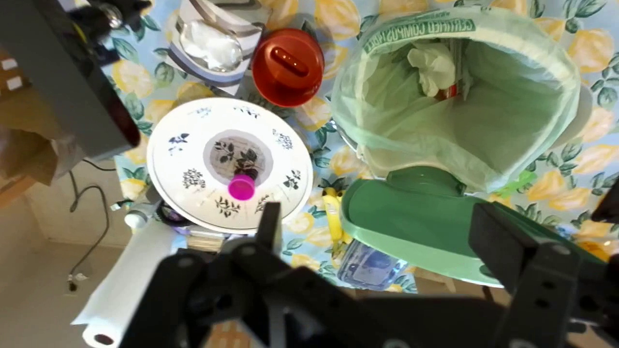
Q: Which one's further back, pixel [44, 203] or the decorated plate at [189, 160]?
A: pixel [44, 203]
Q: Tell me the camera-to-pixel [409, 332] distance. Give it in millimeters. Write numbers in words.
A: eighty millimetres
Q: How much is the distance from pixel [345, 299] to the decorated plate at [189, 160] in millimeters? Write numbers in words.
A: seven hundred thirty-one millimetres
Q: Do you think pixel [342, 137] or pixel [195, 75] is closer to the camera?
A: pixel [195, 75]
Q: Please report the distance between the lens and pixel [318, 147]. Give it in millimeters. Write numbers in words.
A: seven hundred forty-seven millimetres
